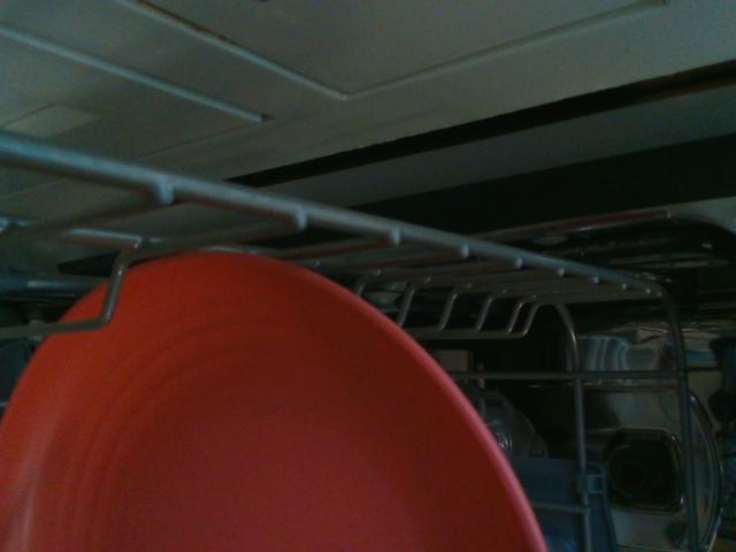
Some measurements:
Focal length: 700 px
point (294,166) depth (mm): 426
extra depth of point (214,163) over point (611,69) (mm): 124
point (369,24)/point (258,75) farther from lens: point (258,75)
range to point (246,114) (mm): 318
